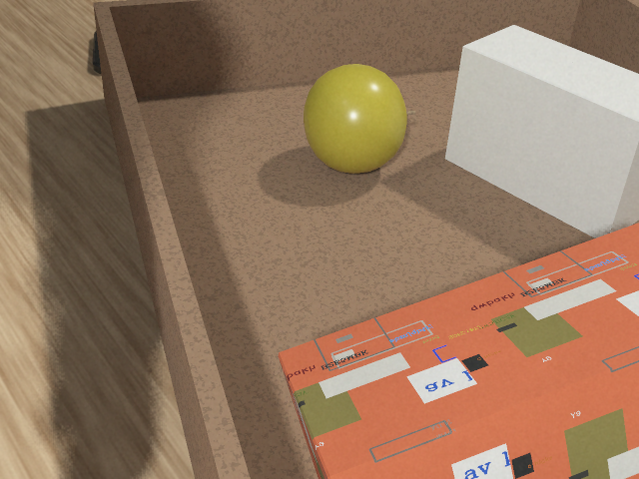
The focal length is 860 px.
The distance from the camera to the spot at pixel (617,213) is 508 millimeters.
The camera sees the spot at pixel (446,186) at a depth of 565 millimeters.
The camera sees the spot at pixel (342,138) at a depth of 529 millimeters.
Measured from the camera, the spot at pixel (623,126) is 480 millimeters away.
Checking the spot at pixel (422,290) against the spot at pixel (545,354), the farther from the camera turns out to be the spot at pixel (422,290).
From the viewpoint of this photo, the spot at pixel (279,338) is 443 millimeters away.
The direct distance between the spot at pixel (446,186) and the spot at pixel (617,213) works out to 111 millimeters.
